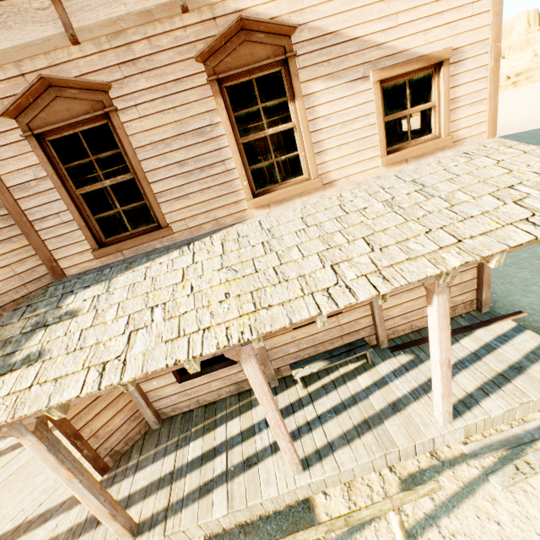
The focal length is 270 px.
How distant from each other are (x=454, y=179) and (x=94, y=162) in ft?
17.2

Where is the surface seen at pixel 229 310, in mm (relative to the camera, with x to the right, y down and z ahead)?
(-451, 442, 2977)

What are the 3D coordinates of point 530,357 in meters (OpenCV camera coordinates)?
(4.55, 1.53, 4.72)

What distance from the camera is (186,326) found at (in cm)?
293

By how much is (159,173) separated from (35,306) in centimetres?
261

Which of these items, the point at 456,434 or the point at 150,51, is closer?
the point at 150,51

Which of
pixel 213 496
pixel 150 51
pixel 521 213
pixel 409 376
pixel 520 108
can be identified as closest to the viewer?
pixel 521 213

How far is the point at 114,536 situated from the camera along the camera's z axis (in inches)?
160

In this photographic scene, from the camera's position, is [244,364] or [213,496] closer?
[244,364]

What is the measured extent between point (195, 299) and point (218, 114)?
8.72ft

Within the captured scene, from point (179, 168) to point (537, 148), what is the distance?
5352mm

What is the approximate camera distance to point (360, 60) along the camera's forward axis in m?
3.90

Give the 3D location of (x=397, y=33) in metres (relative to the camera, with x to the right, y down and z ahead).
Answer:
(1.82, -3.38, 3.85)

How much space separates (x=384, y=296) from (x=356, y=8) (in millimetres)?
3918

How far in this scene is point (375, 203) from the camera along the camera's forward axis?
3.93 metres

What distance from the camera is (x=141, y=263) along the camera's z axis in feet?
13.6

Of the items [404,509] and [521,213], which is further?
[404,509]

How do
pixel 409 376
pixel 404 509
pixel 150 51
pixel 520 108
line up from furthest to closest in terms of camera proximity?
pixel 520 108 > pixel 409 376 > pixel 404 509 > pixel 150 51

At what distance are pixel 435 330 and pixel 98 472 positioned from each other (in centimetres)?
615

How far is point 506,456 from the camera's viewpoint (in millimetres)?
3947

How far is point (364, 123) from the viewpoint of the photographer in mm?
4227

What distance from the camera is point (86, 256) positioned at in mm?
4293

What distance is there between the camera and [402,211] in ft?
11.9
